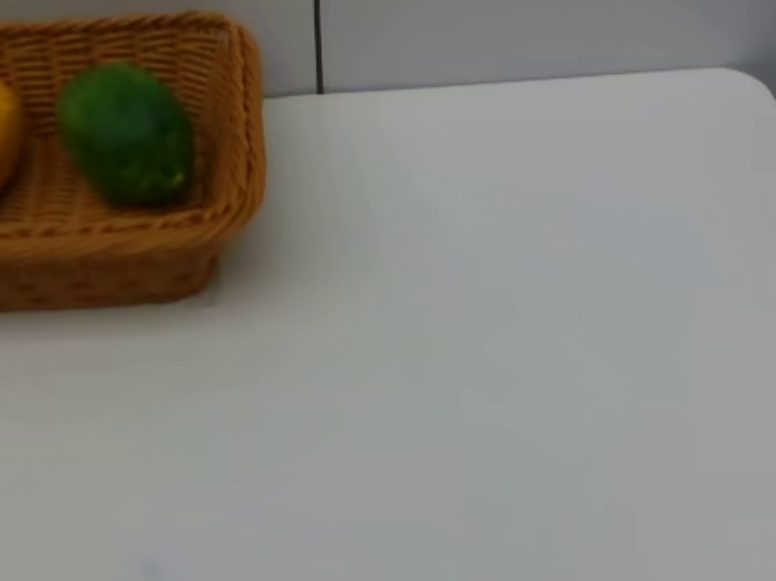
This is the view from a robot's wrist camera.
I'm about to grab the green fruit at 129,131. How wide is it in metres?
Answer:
The green fruit at 129,131: about 0.067 m.
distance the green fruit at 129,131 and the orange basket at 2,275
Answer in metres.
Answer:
About 0.103 m.
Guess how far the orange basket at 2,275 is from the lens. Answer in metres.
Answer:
Somewhere near 0.514 m.
